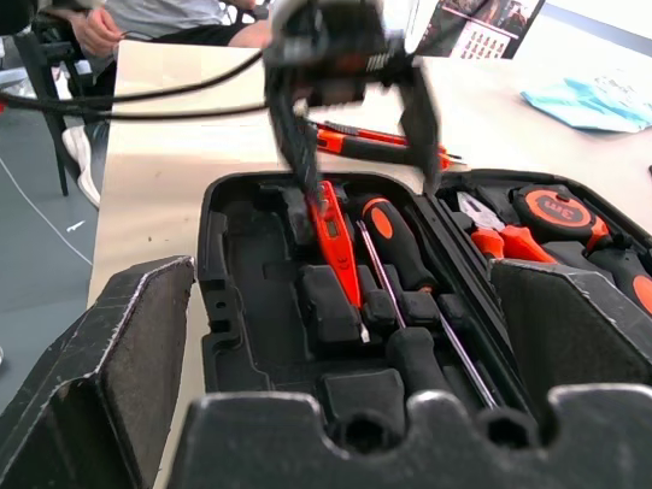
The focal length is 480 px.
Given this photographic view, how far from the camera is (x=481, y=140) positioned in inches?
19.57

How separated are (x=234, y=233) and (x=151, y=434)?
0.227 meters

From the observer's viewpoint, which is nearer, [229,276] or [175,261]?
[175,261]

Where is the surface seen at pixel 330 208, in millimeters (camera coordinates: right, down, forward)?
(3, -22, 291)

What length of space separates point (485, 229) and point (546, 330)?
0.792ft

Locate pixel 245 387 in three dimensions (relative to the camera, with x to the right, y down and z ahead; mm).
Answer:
(-33, 58, 192)

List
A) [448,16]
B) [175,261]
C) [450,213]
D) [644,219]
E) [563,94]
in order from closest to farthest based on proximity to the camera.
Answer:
1. [175,261]
2. [450,213]
3. [644,219]
4. [563,94]
5. [448,16]

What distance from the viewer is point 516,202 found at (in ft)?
1.131

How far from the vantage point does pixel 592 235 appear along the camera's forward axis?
32.7 centimetres

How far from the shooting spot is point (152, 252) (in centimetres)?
28.8

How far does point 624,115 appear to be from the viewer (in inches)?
23.53

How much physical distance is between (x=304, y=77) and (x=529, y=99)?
443 mm

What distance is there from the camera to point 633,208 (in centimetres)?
43.1

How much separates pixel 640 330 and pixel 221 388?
0.159 m

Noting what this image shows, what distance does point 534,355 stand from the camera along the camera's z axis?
0.279 feet

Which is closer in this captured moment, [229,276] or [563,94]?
[229,276]

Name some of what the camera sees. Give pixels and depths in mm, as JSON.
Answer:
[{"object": "black tool case", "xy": [282, 334], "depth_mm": 237}]

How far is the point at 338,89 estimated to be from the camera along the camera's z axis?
10.99 inches
